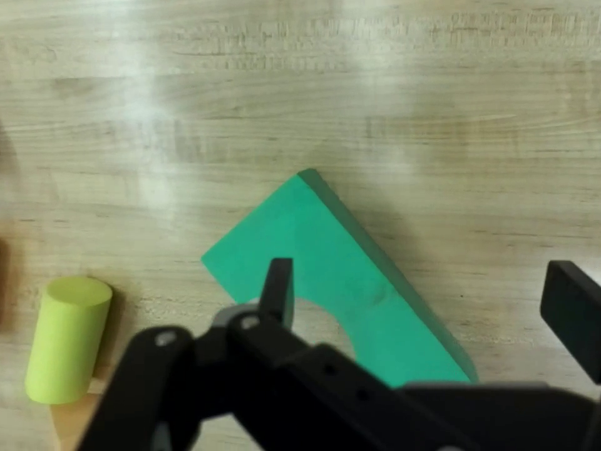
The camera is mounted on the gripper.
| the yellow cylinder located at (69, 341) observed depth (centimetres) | 29.1 |
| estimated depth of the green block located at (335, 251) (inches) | 9.6 |
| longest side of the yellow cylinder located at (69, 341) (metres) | 0.085 |
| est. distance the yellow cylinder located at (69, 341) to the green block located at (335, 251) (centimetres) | 18.5 |
